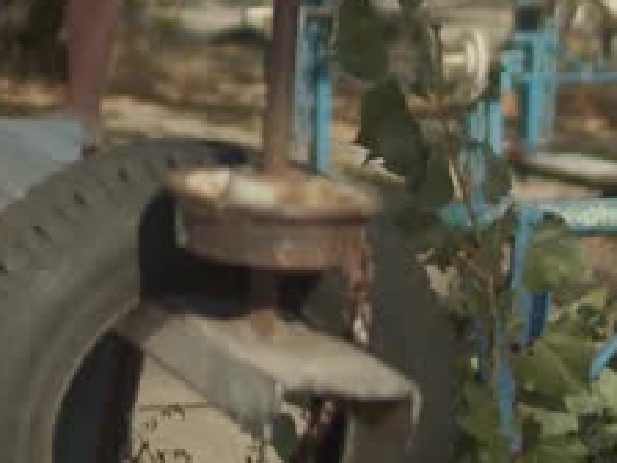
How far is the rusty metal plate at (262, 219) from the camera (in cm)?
237.3
